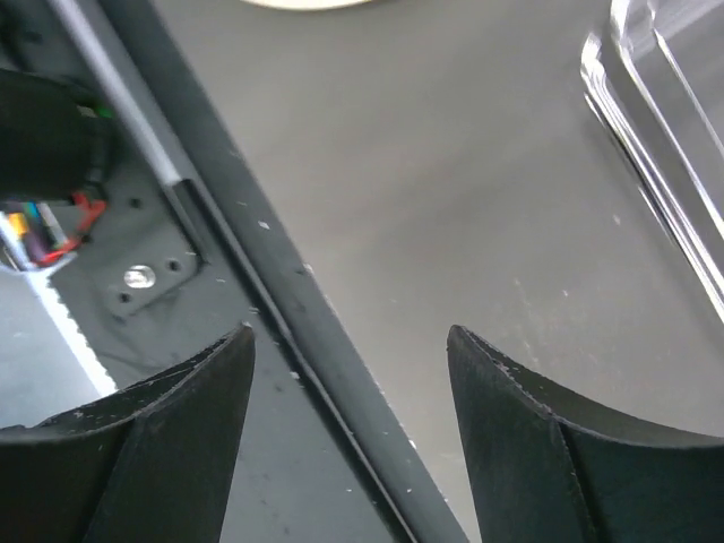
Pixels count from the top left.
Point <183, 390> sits 3.6 in from the camera.
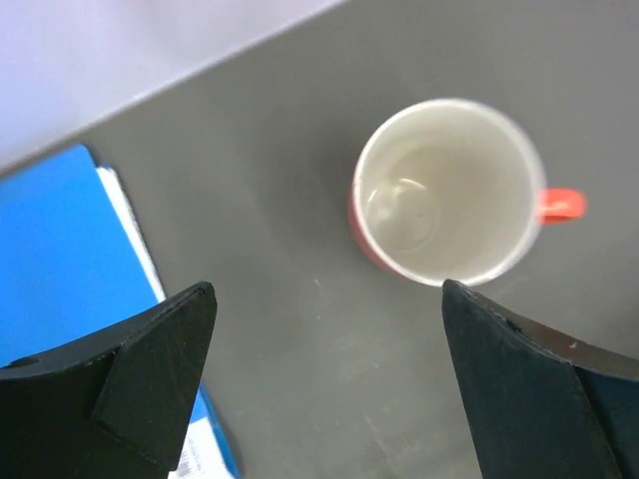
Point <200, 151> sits 10.3 in from the camera.
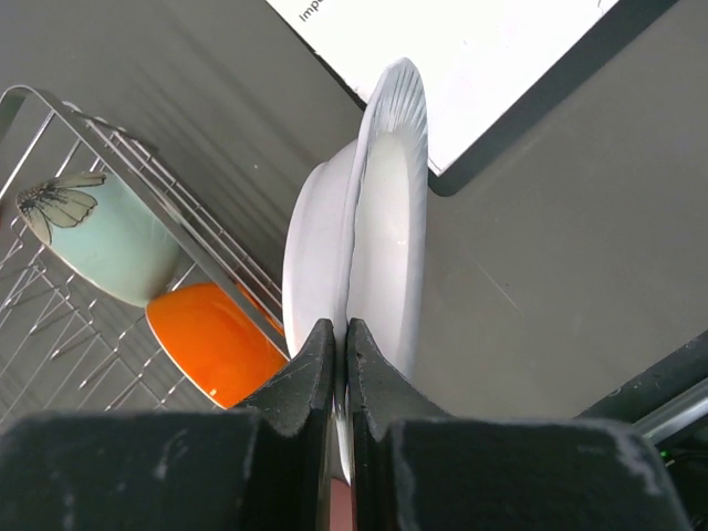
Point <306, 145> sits 14.0 in from the camera.
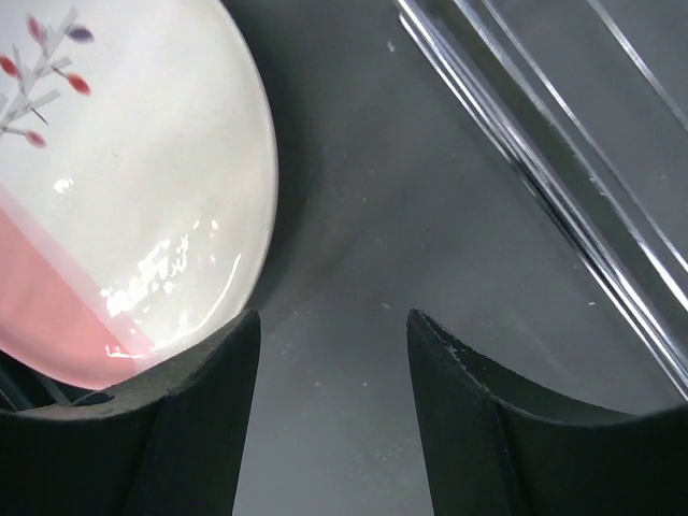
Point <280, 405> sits 8.3 in from the camera.
